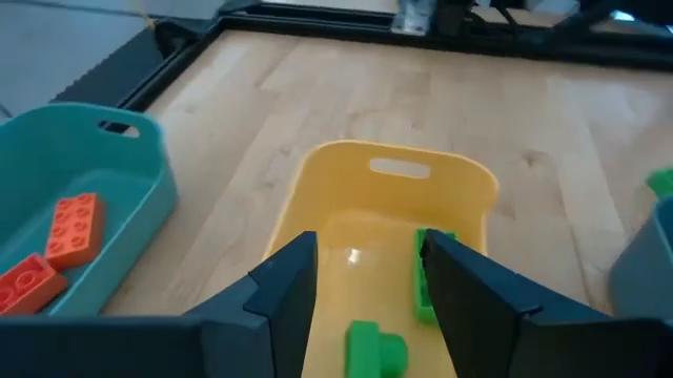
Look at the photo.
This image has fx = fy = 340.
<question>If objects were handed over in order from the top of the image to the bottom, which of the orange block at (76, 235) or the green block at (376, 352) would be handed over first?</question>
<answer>the orange block</answer>
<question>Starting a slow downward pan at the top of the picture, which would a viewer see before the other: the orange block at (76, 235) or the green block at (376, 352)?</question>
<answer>the orange block</answer>
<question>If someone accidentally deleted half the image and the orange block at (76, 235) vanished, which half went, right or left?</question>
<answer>left</answer>
